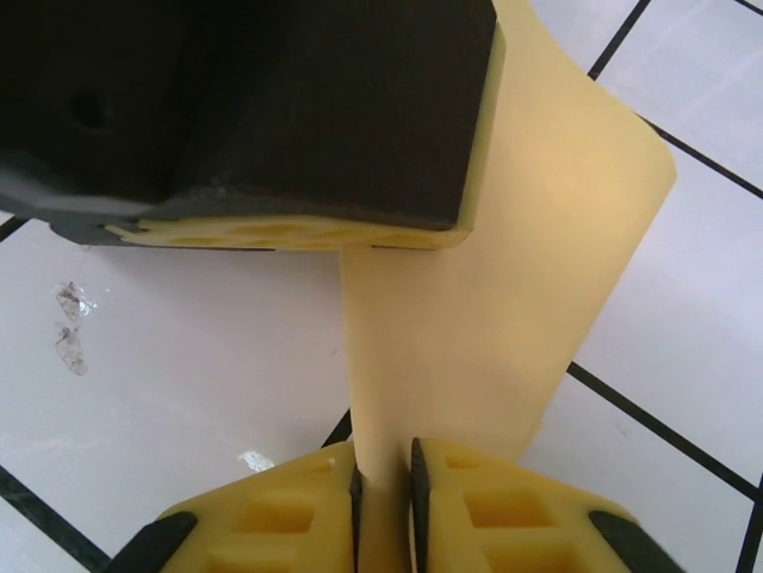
> Is the yellow paper sheet @ 465,334 positioned less than 9 centimeters from the arm's fingertips? (yes/no)
Yes
